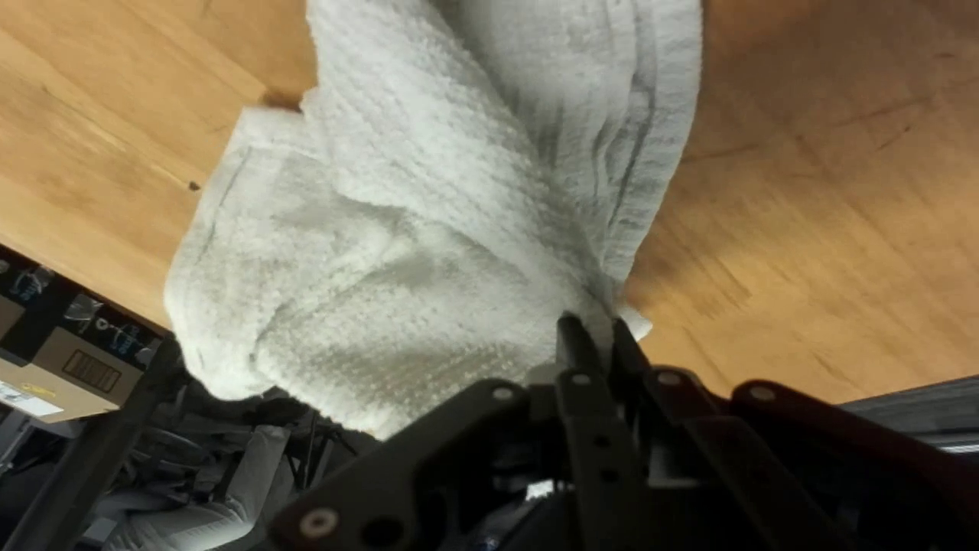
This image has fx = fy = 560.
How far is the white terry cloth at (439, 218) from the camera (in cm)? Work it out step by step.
Actual span: about 16.8 cm
Endpoints: (194, 218), (652, 218)
Span in the image = 652 - 194 = 458 px
Distance from the camera = focal length * actual span / span in the image = 560 * 16.8 / 458 = 20.5 cm
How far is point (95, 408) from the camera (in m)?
0.913
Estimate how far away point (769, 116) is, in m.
0.171
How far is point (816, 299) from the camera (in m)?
0.229
